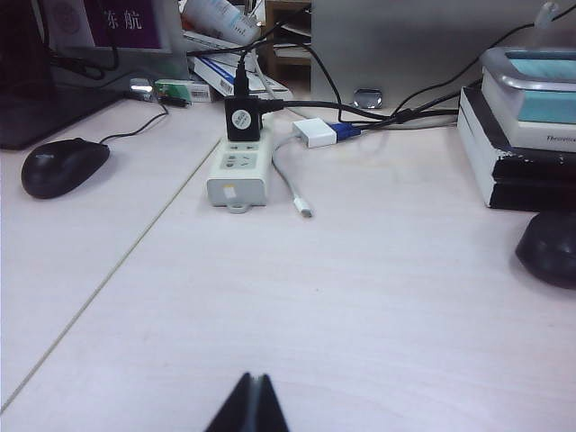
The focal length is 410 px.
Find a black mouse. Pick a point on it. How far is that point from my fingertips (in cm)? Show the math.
Where the fingertips would meet: at (255, 380), depth ≈ 9.5 cm
Black mouse: at (57, 166), depth ≈ 25.2 cm
Ahead = object depth - fingertip depth = 25.2 - 9.5 = 15.7 cm
Right of the fingertips ≈ -13.7 cm
Down from the fingertips ≈ -6.9 cm
Distance = √(ahead² + right² + down²) = √(15.7² + (-13.7)² + (-6.9)²) = 21.9 cm
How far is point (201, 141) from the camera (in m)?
0.319
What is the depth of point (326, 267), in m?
0.208
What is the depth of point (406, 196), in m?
0.258
